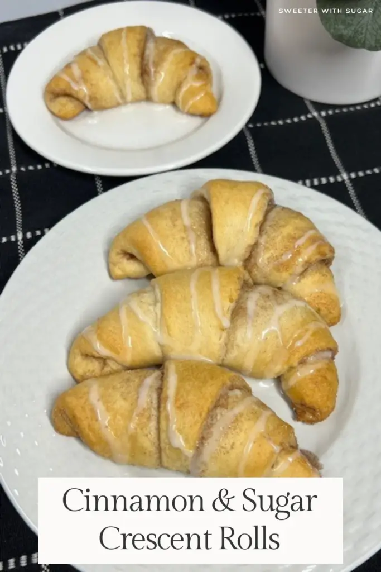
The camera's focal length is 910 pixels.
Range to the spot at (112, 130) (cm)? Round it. Close to 53 cm.
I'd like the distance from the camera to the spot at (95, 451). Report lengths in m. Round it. 0.40 m from the camera.
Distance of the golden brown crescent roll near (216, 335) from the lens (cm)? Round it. Approximately 41 cm.
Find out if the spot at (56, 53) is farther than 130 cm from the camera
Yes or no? no
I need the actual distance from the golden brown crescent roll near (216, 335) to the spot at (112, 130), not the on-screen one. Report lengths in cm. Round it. roughly 18 cm
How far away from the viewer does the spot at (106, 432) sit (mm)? Maybe 399 mm.
